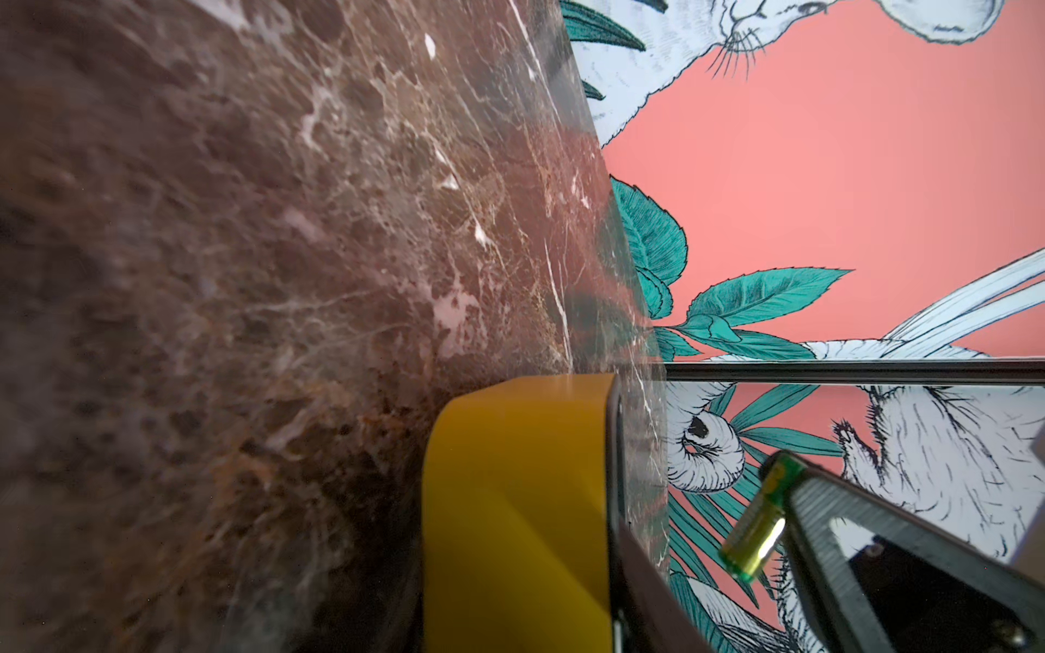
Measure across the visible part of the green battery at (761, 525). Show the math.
True size ~ 4.9 cm
Edges: (731, 574), (801, 461)
Apparent size = sqrt((801 - 731)**2 + (574 - 461)**2) = 133 px
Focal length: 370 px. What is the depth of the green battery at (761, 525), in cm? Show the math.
Distance from the camera = focal length * true size / apparent size = 370 * 4.9 / 133 = 13.6 cm
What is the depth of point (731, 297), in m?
0.60
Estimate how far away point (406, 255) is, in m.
0.11
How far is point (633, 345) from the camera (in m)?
0.44
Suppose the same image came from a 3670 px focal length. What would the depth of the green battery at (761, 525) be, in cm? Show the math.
Distance from the camera = focal length * true size / apparent size = 3670 * 4.9 / 133 = 135.2 cm
